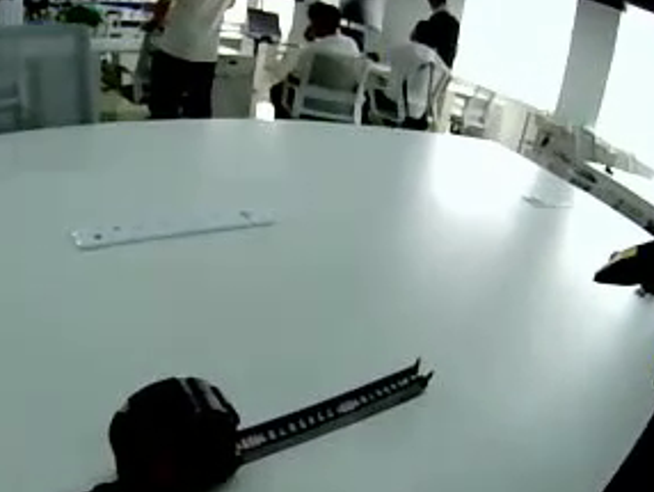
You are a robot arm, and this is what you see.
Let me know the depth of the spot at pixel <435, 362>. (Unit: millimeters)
502 millimeters.
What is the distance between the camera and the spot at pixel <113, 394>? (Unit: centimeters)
35.7 centimeters.
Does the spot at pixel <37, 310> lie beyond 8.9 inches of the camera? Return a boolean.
True
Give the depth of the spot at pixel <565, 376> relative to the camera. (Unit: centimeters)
54.3 centimeters.
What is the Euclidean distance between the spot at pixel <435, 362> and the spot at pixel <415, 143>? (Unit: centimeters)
99.4 centimeters.
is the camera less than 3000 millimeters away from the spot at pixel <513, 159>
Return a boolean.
True
